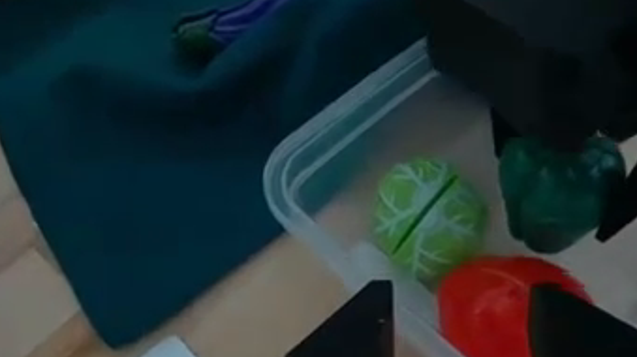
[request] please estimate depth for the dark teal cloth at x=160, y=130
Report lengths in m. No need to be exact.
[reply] Maybe 0.32 m.
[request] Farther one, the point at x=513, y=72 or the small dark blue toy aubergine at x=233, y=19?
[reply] The small dark blue toy aubergine at x=233, y=19 is the more distant one.
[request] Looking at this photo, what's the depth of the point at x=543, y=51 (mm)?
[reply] Approximately 107 mm.
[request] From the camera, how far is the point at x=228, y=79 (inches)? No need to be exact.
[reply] Maybe 12 in.
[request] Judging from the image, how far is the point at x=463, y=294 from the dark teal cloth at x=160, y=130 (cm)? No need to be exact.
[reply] ~18 cm
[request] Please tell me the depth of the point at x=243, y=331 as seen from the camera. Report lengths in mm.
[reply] 267 mm.
